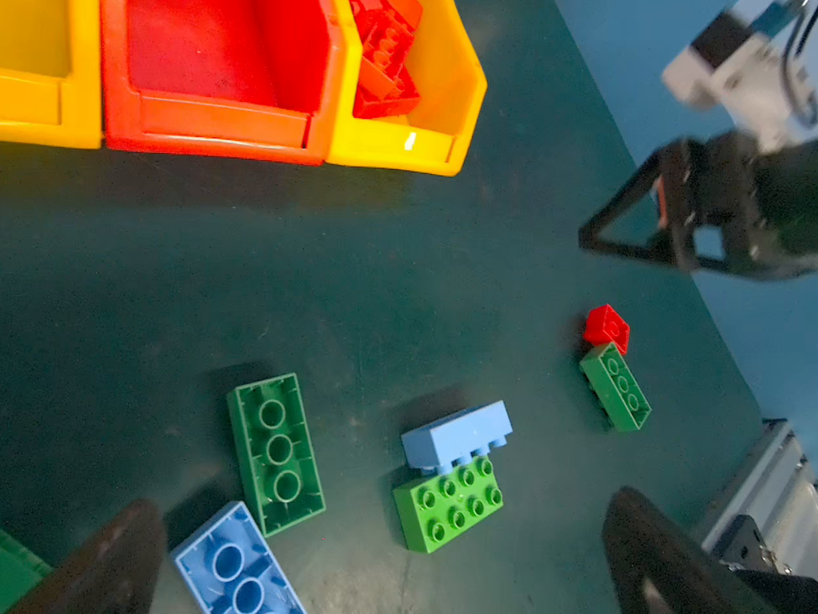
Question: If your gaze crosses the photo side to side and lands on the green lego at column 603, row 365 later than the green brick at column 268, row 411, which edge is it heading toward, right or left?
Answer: right

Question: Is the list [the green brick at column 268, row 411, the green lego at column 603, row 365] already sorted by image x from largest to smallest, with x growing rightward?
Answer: no

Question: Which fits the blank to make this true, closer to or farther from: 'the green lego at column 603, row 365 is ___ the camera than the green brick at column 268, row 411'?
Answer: farther from

